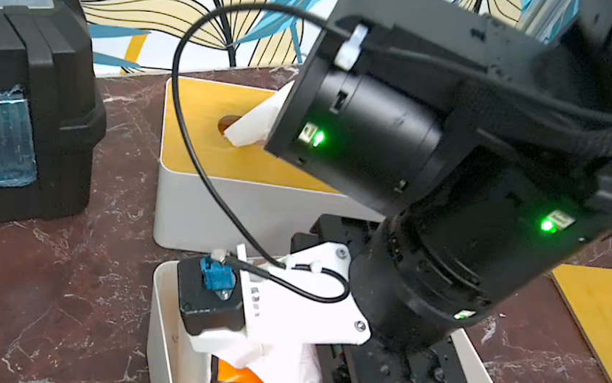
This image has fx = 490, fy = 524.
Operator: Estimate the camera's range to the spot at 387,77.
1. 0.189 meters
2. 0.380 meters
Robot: 1
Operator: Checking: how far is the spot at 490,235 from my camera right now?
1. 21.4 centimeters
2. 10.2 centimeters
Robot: 1
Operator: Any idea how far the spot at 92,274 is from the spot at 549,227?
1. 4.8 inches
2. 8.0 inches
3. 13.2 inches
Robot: 3
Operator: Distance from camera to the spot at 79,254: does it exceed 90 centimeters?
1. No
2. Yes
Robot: 1
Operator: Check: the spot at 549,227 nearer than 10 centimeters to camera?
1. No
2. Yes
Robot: 1
